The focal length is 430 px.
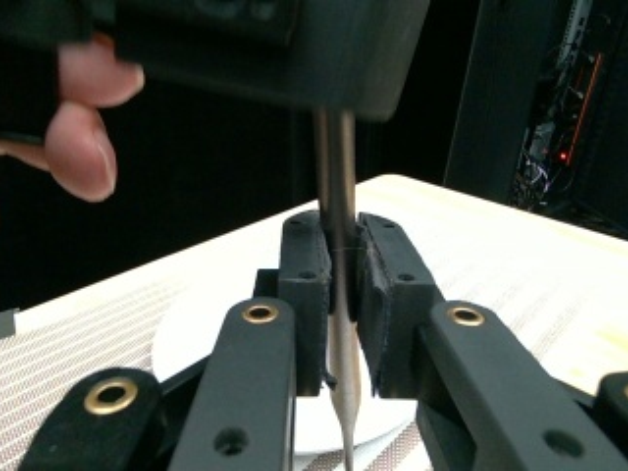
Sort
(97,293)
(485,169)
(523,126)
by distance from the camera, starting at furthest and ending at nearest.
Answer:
(485,169), (523,126), (97,293)

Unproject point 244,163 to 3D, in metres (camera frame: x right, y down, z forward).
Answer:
(-0.212, -0.217, 1.288)

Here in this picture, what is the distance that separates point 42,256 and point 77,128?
1.03 meters

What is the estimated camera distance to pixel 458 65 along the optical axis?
1.28 meters

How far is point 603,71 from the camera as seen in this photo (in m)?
1.62

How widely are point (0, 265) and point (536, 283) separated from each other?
102.6 centimetres

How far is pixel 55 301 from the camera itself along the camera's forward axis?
1.200 feet

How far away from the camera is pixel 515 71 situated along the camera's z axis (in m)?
1.34

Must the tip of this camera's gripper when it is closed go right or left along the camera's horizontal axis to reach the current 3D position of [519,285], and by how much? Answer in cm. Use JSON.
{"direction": "right", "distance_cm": 17.7}

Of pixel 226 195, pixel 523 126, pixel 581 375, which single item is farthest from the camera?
pixel 523 126

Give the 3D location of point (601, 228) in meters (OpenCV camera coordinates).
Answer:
(1.198, -0.028, 1.797)

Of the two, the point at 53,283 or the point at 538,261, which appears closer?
the point at 538,261

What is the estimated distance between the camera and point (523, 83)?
133.6cm

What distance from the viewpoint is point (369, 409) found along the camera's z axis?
0.831ft

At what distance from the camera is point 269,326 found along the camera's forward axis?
0.07m

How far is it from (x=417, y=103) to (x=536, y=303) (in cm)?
115.7

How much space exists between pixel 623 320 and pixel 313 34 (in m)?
0.39

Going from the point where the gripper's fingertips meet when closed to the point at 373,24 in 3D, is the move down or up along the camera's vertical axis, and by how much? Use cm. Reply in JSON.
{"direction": "up", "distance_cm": 3.6}

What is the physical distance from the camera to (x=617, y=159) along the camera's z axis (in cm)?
161.7

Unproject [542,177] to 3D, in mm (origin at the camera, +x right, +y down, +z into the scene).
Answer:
(897, -227, 1691)

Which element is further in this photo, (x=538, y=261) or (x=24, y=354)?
(x=538, y=261)

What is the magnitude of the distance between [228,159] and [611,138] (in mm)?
1449

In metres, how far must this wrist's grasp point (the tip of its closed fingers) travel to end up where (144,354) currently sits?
0.25

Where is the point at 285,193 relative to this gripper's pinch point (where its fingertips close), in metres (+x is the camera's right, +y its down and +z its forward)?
(-0.103, -0.151, 1.329)

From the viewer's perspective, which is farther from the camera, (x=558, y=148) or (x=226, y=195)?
(x=558, y=148)

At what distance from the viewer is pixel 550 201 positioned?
1.77 m

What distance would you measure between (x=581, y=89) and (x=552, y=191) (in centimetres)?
40.5
